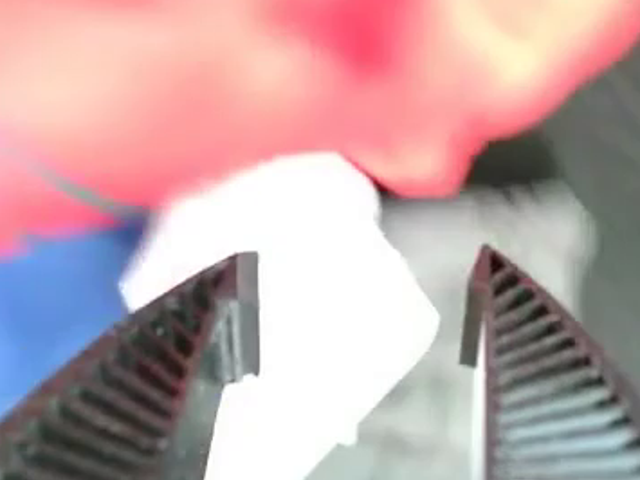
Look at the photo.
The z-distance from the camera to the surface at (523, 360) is 10.4 cm.
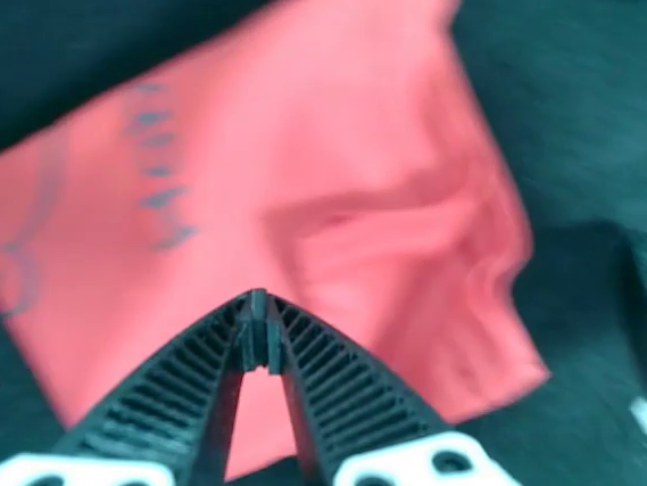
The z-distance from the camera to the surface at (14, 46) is 19.8 cm.
